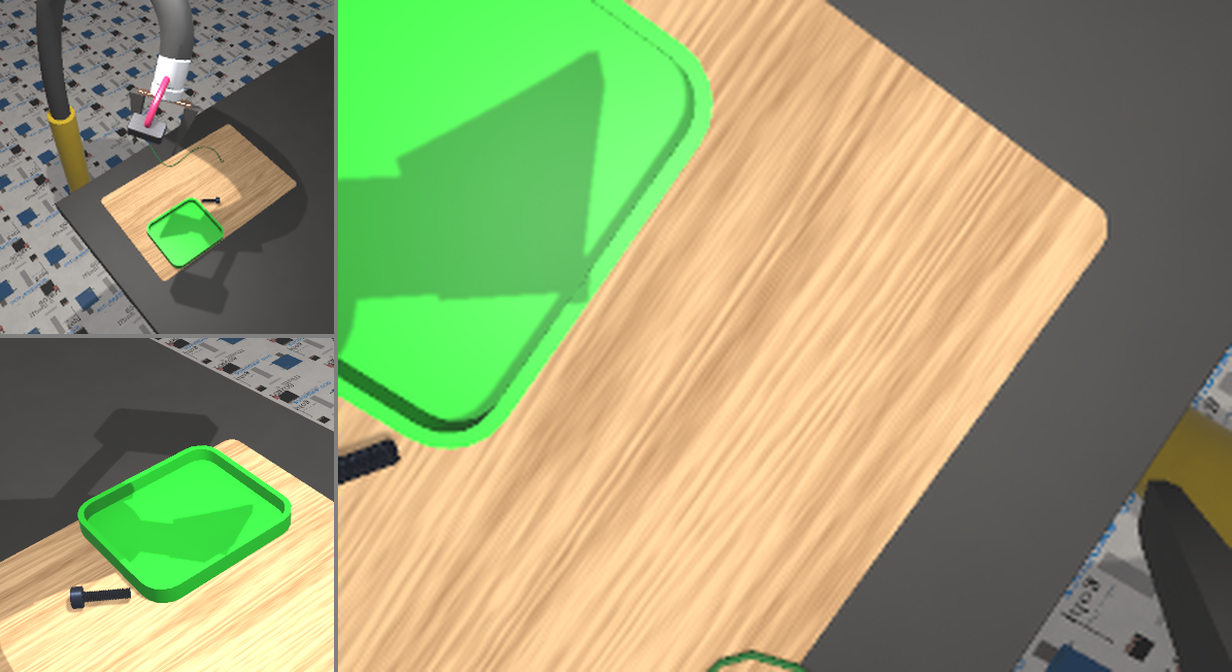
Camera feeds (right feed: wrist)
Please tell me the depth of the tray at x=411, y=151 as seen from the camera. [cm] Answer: 36.7 cm.
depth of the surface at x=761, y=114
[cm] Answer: 37.7 cm.
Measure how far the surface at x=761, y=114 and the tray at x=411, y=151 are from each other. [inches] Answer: 4.9 in.
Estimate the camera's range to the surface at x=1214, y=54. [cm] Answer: 38.8 cm.
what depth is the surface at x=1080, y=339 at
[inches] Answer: 16.0 in.
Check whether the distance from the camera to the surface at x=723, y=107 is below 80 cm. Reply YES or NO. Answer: YES.
